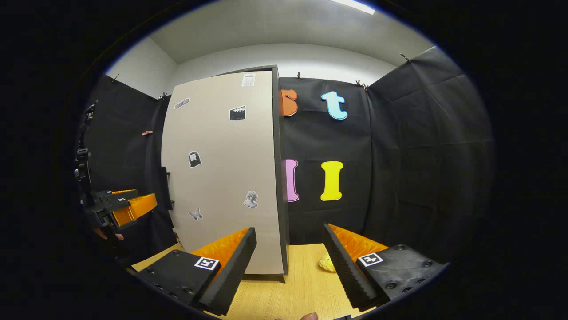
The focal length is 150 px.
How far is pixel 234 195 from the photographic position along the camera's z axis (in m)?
0.290

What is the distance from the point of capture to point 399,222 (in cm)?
49.2

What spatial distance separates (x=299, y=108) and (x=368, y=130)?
0.491 meters

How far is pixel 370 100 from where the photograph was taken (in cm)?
80.0

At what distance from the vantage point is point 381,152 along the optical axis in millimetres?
720

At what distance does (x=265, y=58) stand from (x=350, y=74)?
2.562 feet

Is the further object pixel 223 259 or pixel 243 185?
pixel 243 185

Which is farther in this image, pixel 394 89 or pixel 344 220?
pixel 344 220

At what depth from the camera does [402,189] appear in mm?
523

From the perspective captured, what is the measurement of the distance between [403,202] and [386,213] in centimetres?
14.4

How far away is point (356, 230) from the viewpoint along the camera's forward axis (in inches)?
31.10

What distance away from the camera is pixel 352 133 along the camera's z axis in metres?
0.819

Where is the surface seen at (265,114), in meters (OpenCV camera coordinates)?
(-0.042, -0.120, 0.286)

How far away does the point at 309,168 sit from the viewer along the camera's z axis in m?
0.815

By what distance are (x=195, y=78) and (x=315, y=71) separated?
1.061 m

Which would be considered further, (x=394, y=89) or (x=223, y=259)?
(x=394, y=89)

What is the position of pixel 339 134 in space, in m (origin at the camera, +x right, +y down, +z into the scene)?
(0.335, -0.203, 0.819)

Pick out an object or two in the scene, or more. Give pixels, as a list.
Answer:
- counter (301, 289)
